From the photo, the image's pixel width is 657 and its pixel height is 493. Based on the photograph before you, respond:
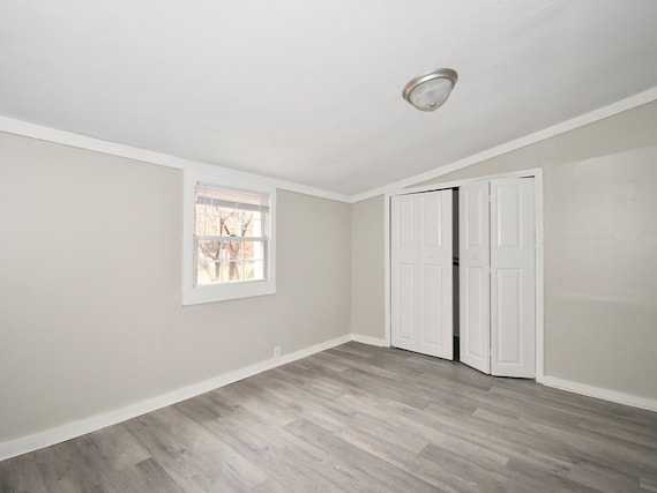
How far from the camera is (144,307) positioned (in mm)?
2387

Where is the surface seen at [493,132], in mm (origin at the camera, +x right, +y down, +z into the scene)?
(1630, -1140, 3055)

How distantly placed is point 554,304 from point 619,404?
932mm

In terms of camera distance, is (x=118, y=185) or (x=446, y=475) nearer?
(x=446, y=475)

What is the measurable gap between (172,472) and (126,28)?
93.0 inches

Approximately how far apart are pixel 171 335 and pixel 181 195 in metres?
1.25

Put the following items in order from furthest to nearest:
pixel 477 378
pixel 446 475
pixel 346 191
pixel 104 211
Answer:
pixel 346 191
pixel 477 378
pixel 104 211
pixel 446 475

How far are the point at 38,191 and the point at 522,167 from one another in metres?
4.34

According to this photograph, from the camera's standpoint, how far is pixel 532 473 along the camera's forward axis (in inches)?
72.4

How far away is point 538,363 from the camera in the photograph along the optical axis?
3198 millimetres

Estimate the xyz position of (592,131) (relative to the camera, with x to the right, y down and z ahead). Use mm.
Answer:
(2513, -1105, 2985)

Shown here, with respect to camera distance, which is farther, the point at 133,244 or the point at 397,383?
the point at 397,383

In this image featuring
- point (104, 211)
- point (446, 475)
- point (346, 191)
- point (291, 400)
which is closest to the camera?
point (446, 475)

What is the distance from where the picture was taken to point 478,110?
8.28ft

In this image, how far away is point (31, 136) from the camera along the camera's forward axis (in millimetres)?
1873

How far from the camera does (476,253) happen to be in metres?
3.52

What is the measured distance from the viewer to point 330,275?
4.26 metres

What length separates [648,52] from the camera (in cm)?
214

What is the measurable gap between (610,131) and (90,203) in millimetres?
4516

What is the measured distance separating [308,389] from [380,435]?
3.00 ft

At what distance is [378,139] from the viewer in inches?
110

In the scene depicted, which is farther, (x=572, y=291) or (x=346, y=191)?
(x=346, y=191)

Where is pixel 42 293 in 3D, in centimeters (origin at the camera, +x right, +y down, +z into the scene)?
(-195, 32, 191)
